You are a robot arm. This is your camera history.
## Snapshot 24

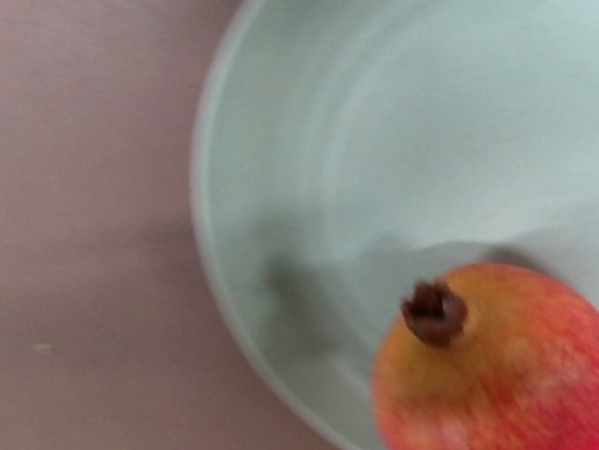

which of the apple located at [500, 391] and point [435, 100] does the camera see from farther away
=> point [435, 100]
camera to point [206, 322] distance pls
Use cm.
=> 27.5
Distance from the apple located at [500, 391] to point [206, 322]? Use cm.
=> 14.1
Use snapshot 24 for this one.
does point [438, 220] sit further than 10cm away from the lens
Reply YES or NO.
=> YES
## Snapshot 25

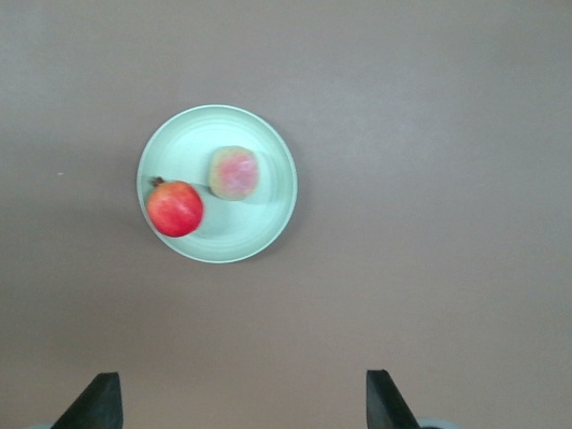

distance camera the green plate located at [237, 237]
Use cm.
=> 62.3
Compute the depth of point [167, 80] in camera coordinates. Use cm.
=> 58.8
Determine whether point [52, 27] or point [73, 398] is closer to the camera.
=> point [52, 27]
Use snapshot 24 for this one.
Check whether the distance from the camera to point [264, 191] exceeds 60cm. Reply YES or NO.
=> NO
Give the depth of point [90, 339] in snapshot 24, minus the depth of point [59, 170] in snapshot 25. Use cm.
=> -30.1
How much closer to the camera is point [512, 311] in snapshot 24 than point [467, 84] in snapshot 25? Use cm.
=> 42.3
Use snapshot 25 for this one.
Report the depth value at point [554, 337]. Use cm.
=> 67.0
